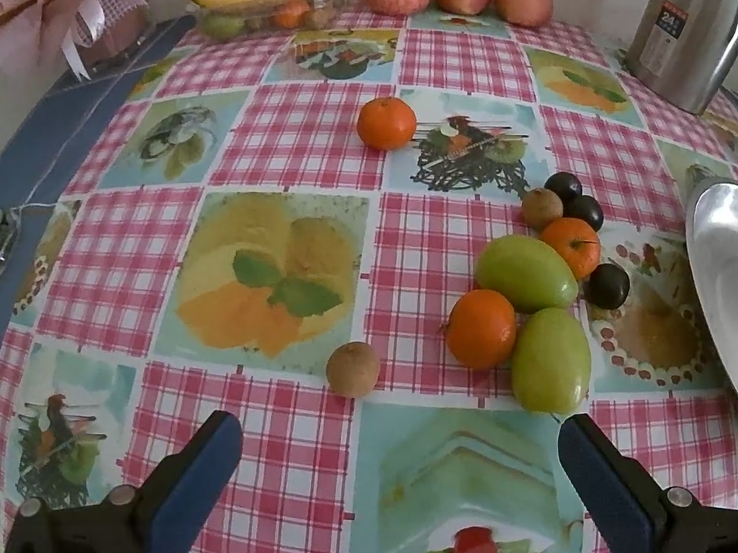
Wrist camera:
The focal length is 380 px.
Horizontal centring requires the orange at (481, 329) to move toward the left.
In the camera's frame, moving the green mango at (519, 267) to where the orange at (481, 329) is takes 1.0 inches to the left, 1.3 inches down and 0.5 inches back.
